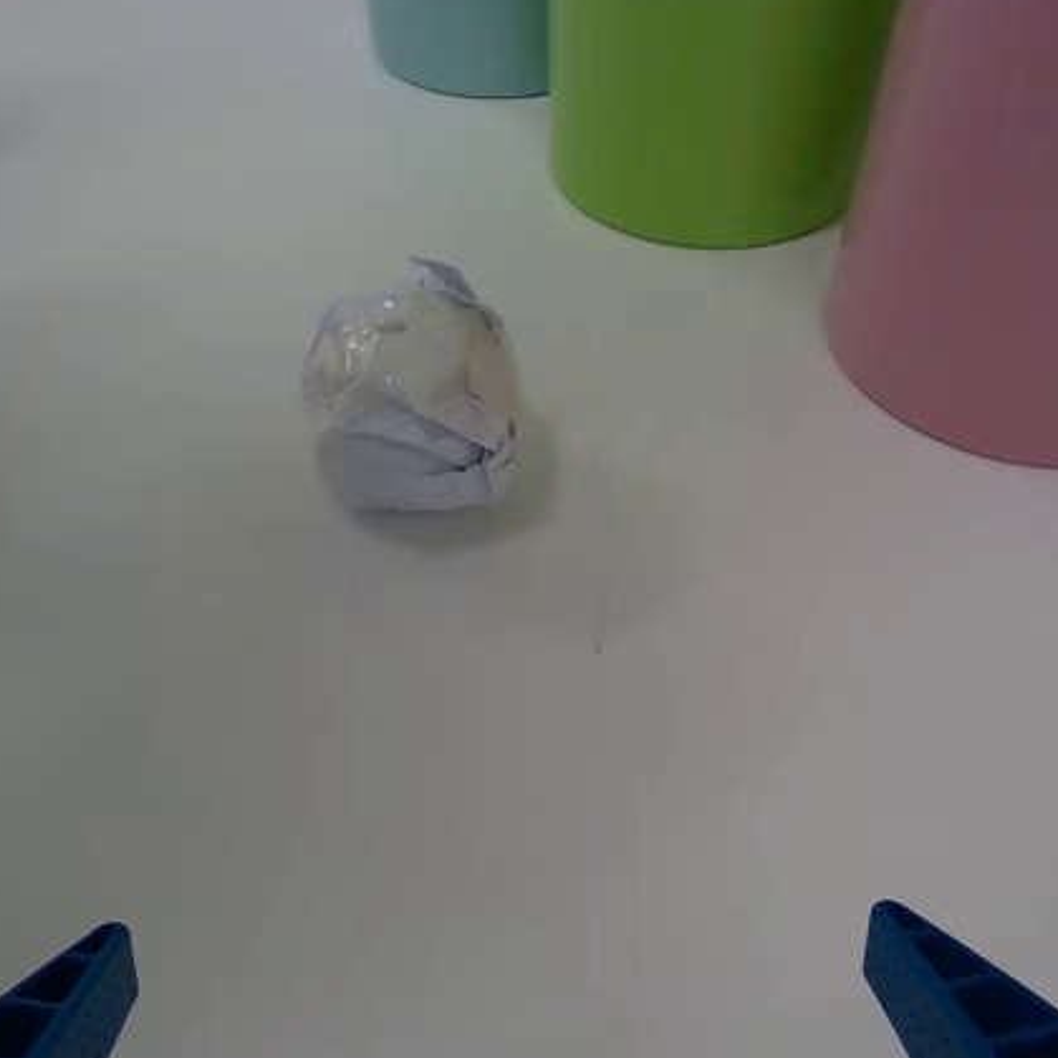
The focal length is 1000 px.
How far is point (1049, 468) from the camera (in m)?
0.356
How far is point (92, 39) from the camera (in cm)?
57.5
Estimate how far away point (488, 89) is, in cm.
51.9
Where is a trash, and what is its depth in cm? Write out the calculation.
Location: (422, 392)
Endpoints: (411, 284), (411, 508)
Apparent size = 508 - 284 = 224 px
Physical size ≈ 7.0 cm
Distance = focal length * physical size / apparent size = 1000 * 7.0 / 224 = 31.2 cm
